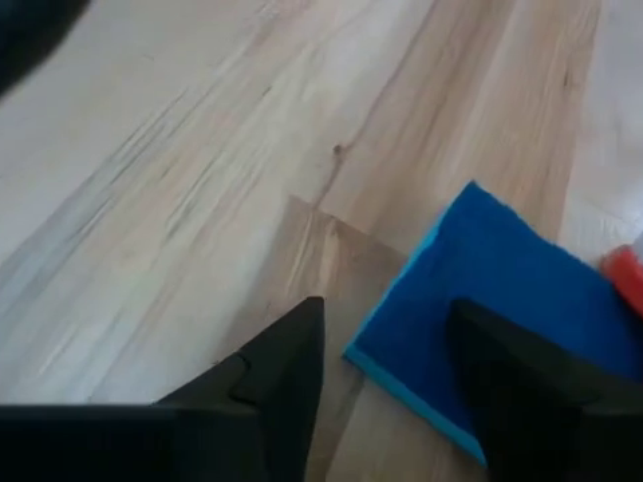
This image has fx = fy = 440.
[request] what depth is the spot at column 154, row 28 at
Give it in cm. Answer in JSON.
[reply] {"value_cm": 12.7}
[request] For this image, is the spot at column 457, row 208 less than 30 cm away from the camera? Answer in JSON.
[reply] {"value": true}
[request] quick q: the spot at column 209, row 141 under 30 cm from the cam? Answer in JSON.
[reply] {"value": true}
